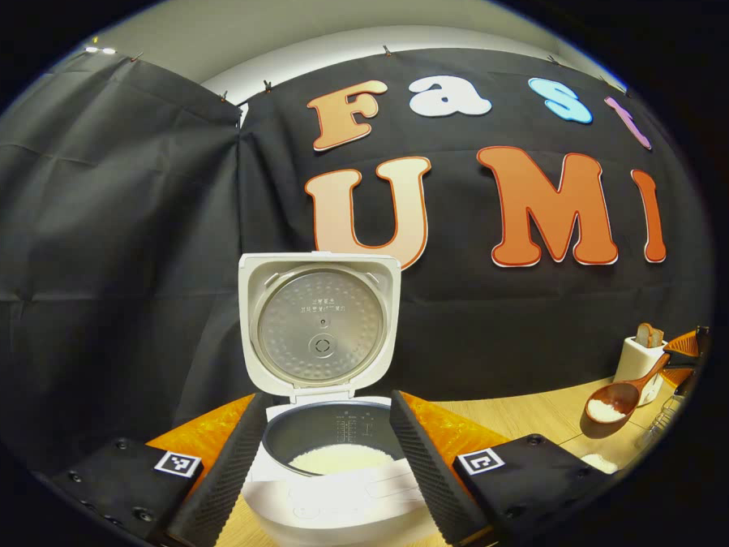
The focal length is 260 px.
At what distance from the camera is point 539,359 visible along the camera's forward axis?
50.0 centimetres

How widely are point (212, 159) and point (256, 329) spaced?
2.541 feet

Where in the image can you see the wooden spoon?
(617, 402)

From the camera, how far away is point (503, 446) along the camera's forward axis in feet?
0.217

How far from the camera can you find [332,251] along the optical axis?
65.2 centimetres

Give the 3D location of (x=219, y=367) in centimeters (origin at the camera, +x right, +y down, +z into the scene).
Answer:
(-39.7, 29.8, 59.5)

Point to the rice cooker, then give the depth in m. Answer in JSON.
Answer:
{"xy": [325, 444], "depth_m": 0.357}

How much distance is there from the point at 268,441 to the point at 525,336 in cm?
56.6

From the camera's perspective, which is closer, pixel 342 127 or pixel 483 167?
pixel 483 167

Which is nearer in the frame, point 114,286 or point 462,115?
point 114,286

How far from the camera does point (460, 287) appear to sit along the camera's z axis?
1.779 ft

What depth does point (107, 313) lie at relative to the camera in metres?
0.356

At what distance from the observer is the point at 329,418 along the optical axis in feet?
1.176

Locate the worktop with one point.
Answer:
[537, 419]

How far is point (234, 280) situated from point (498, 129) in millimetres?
890

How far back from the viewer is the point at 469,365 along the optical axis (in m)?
0.563

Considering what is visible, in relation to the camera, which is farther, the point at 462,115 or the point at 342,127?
the point at 342,127

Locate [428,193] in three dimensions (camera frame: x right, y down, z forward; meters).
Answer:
(0.149, -0.204, 0.551)

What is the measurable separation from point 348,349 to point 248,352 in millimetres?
155

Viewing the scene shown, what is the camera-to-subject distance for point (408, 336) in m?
0.588
